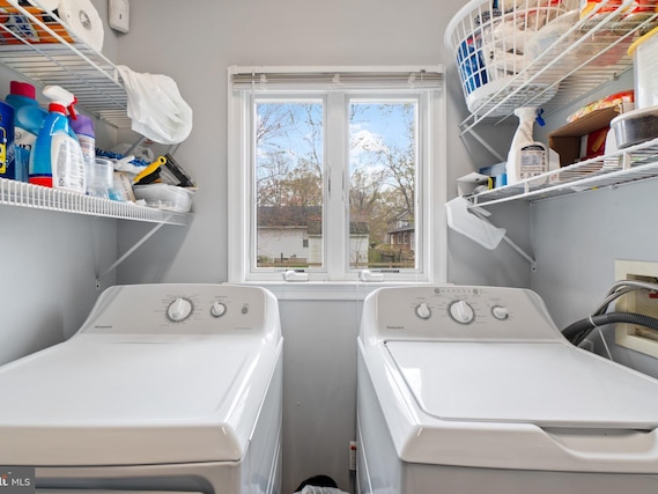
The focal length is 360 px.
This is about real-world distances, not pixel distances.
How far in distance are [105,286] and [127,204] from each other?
27.2 inches

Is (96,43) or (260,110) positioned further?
(260,110)

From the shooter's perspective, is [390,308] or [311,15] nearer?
[390,308]

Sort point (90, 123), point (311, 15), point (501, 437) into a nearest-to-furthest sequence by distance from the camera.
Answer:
point (501, 437), point (90, 123), point (311, 15)

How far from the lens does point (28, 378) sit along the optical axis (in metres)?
0.83

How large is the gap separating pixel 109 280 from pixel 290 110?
120 centimetres

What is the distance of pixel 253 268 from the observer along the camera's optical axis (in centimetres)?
179

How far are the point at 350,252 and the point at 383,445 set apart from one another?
42.4 inches

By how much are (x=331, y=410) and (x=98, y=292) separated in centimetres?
119

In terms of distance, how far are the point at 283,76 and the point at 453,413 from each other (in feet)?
4.99

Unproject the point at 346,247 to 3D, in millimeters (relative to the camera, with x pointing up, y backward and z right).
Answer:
(0, -1773, 85)

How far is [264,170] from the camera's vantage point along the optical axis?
5.90ft

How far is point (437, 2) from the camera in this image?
65.7 inches

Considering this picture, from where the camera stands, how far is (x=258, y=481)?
2.67ft

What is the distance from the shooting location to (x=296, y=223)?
1.80 meters

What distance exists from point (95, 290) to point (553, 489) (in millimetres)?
1718

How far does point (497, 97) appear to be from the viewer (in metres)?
1.35

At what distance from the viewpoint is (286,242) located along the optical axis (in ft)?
5.91

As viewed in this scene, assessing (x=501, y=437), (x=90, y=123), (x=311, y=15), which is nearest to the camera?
(x=501, y=437)

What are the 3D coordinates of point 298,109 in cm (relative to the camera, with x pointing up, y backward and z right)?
(70, -180, -15)

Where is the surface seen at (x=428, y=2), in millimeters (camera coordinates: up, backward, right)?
(1137, -1668, 463)

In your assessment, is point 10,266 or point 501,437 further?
point 10,266

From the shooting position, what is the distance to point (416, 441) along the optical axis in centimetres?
60
